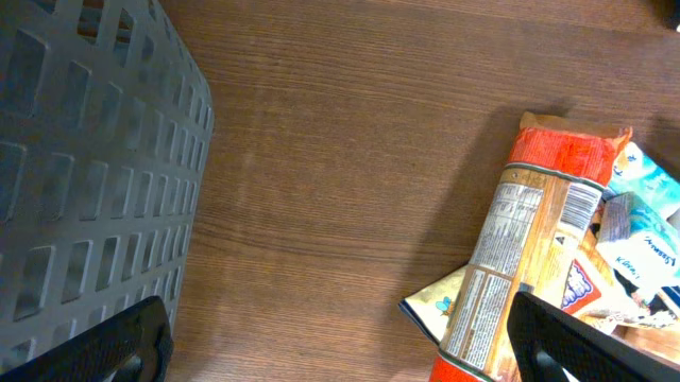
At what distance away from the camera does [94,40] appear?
147mm

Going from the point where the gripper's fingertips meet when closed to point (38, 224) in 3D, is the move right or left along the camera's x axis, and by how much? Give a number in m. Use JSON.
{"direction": "left", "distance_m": 0.113}

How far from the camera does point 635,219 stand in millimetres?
280

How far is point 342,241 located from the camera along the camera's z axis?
13.52 inches

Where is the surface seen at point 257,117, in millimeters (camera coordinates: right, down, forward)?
(-85, -76, 351)

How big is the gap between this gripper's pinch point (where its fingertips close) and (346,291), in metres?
0.254

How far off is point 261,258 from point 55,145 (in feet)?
0.753

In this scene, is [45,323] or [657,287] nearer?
[45,323]

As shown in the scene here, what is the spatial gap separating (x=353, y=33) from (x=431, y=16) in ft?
0.278

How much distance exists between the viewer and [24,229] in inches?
4.82

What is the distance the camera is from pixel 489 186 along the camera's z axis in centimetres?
34.9

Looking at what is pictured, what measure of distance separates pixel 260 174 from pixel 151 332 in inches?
10.48

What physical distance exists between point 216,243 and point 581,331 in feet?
1.060

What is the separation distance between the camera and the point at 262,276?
341 mm

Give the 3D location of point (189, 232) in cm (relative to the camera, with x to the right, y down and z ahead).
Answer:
(-14.7, 4.0, 33.2)

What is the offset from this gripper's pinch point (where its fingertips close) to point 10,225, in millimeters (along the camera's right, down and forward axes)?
(-111, -22, 21)

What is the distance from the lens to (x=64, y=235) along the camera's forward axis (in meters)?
0.143

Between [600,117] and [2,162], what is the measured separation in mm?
455

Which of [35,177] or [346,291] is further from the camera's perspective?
[346,291]

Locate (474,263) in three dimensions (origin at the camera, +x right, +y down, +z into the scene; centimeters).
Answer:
(11.8, 6.4, 30.5)

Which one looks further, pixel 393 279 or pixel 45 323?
pixel 393 279

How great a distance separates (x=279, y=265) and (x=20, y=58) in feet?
0.861

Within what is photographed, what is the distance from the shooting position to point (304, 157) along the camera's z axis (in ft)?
1.144

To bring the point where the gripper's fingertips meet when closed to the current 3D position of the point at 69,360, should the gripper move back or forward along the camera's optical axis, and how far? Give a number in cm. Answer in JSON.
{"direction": "back", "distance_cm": 3.2}

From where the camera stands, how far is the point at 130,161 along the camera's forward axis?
189 millimetres
